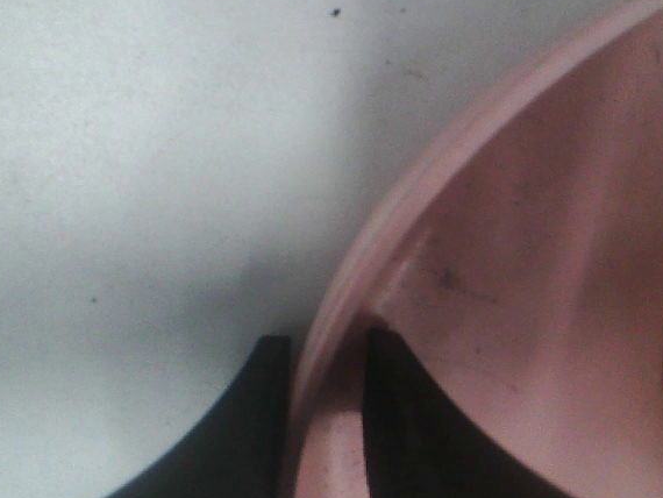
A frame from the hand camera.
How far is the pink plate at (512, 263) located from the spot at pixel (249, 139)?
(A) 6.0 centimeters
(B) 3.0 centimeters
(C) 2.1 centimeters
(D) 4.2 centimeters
A
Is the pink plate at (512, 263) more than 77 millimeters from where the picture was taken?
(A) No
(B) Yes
B
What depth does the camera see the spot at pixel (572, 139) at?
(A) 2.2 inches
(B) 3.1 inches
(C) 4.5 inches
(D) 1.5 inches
C
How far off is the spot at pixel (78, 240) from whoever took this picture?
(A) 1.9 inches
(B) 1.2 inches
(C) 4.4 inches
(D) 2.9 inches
C
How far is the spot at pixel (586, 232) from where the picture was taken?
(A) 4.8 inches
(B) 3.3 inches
A
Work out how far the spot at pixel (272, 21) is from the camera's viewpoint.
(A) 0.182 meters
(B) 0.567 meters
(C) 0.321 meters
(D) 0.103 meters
D
